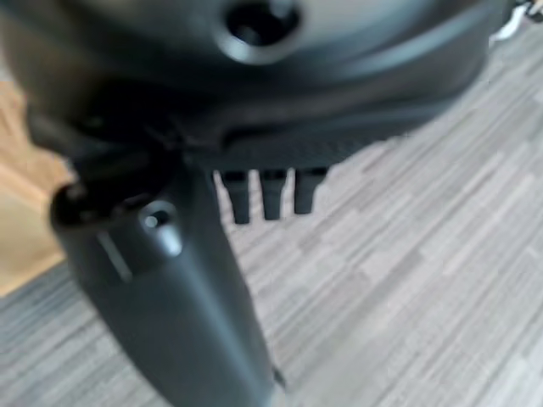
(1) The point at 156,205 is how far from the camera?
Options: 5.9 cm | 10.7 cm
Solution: 5.9 cm
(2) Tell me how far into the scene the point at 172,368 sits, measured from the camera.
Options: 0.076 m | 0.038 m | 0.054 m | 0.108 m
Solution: 0.076 m
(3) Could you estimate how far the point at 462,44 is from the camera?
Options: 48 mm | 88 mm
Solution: 48 mm
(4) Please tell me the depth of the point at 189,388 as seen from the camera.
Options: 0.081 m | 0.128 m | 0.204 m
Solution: 0.081 m
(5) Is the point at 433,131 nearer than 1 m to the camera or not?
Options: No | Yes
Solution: Yes
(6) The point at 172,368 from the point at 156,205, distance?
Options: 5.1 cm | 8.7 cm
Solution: 5.1 cm
